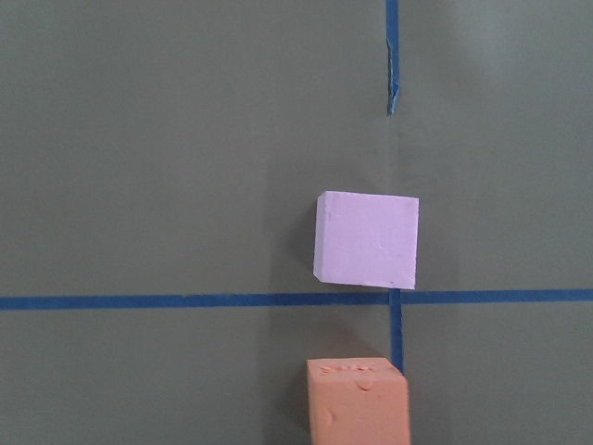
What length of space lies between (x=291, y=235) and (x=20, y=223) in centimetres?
20.5

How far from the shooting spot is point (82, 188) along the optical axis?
0.328 m

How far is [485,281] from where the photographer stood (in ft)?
1.140

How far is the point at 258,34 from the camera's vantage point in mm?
339

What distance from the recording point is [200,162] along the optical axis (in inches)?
13.19

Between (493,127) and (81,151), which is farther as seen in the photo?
(493,127)

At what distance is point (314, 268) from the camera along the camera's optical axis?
0.324 m

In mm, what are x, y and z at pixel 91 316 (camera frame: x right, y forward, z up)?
(-156, 327, -70)

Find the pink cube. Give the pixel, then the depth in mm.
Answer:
(366, 238), 283 mm

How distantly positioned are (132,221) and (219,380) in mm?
140

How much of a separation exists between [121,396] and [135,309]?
67mm

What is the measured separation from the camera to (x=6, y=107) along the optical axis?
32.5 cm

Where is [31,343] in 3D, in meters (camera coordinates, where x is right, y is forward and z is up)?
(-0.200, 0.325, -0.090)

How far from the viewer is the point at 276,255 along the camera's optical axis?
1.107ft

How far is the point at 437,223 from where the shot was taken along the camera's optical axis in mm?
346

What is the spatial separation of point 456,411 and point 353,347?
0.098m
